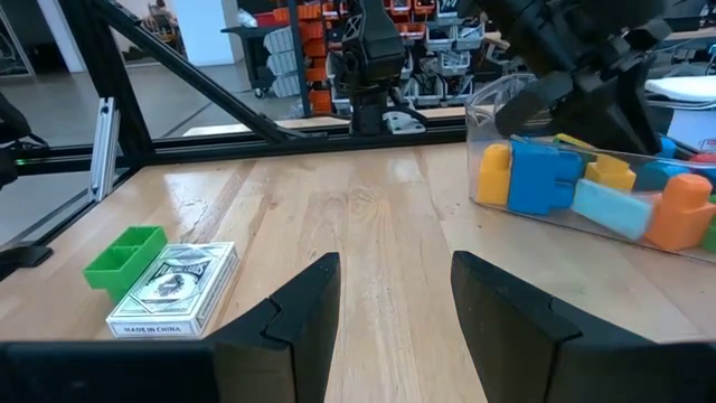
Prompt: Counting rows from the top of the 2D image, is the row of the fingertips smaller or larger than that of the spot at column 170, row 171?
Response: Larger

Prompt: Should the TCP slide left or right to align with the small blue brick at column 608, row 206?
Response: Right

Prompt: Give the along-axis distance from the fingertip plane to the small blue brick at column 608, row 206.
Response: ~8.0 in

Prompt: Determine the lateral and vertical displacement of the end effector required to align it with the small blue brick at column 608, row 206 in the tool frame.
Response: 8.3 in to the right / 2.4 in down

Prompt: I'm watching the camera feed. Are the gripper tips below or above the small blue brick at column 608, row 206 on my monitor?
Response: Below

